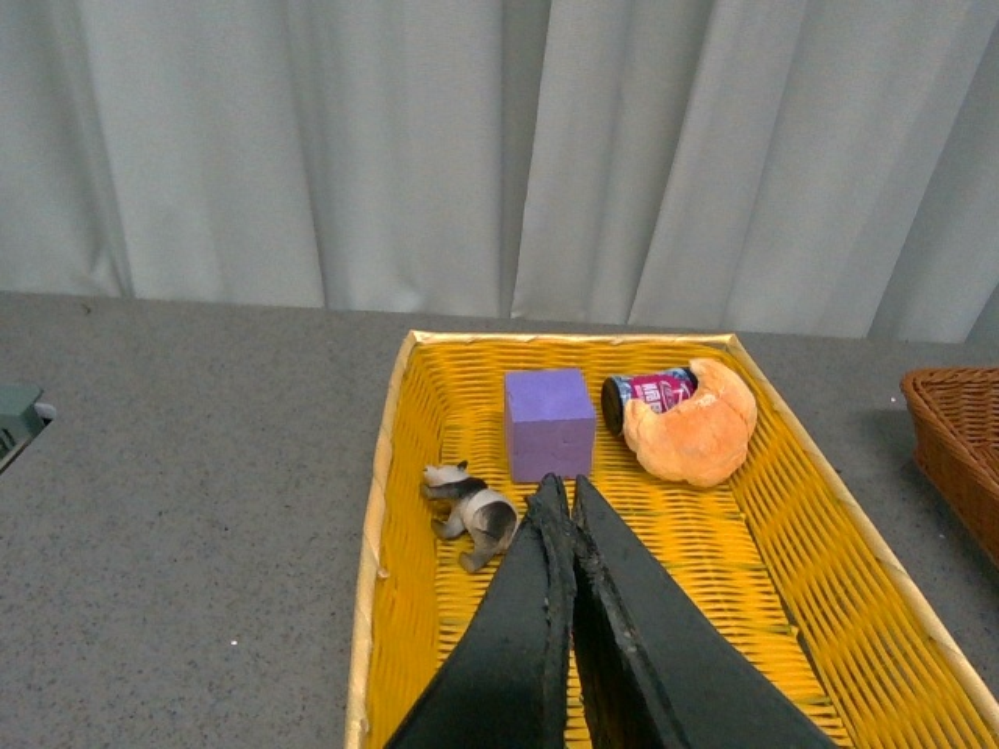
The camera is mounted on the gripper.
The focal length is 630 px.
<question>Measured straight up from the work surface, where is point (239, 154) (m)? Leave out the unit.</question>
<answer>0.161</answer>
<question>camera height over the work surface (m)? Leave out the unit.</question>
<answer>0.330</answer>
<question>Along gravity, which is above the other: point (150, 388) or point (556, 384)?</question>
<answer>point (556, 384)</answer>
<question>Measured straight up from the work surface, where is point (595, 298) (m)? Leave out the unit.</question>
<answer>0.028</answer>
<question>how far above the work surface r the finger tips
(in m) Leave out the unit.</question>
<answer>0.256</answer>
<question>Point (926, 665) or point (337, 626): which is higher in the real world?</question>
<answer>point (926, 665)</answer>
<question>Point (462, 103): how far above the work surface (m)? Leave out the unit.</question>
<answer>0.214</answer>
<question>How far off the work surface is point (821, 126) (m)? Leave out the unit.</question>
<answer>0.209</answer>
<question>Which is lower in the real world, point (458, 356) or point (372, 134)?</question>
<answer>point (458, 356)</answer>
